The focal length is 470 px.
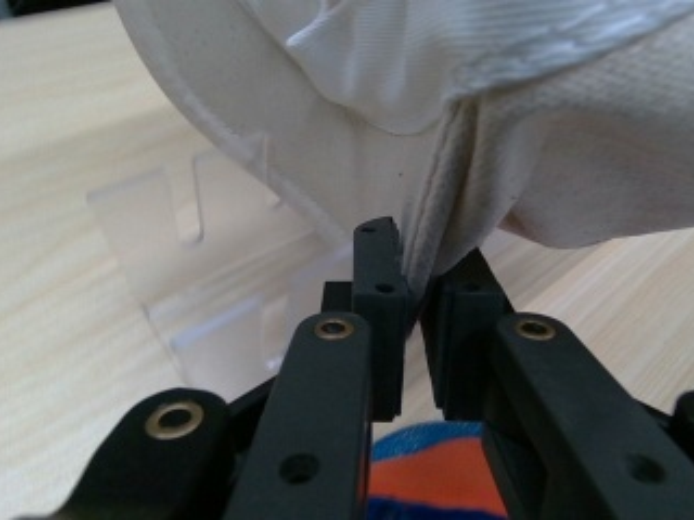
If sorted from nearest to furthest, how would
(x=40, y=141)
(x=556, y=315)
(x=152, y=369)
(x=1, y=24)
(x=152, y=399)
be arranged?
1. (x=152, y=399)
2. (x=152, y=369)
3. (x=556, y=315)
4. (x=40, y=141)
5. (x=1, y=24)

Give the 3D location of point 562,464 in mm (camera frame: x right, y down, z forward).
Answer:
(26, 24, 54)

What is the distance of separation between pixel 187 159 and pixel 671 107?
0.248m

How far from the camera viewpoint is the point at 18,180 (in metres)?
0.253

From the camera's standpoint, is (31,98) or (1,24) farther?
(1,24)

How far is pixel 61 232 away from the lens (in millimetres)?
233

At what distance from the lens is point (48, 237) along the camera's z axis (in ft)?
0.758

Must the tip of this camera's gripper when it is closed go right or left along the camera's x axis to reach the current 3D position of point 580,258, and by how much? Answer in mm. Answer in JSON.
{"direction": "right", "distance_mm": 111}

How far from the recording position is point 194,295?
0.211m

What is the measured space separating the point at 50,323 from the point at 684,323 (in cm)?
28.7

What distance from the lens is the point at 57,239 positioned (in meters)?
0.230

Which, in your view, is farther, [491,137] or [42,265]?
[42,265]

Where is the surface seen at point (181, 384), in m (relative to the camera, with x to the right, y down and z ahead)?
(-0.064, 0.049, 0.188)

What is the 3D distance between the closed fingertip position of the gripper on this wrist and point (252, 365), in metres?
0.109

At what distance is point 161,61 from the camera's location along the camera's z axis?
0.525 ft

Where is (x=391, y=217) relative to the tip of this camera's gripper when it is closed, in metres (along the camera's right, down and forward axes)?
(0.000, -0.007, 0.018)

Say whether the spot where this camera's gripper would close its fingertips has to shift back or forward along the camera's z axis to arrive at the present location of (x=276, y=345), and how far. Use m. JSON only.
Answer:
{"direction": "forward", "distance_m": 0.092}

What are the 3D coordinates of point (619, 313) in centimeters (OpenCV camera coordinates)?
(13.2, 2.6, 21.9)

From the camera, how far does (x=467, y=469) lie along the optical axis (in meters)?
0.169

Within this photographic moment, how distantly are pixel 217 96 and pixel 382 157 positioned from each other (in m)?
0.071

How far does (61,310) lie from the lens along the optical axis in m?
0.206

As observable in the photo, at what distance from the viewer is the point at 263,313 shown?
208 millimetres

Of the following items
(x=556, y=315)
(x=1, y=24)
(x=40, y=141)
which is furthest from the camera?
(x=1, y=24)

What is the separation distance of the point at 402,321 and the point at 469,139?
0.034m

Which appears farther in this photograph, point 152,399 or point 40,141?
point 40,141

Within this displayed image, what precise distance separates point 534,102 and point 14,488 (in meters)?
0.195

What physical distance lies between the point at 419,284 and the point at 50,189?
232 mm
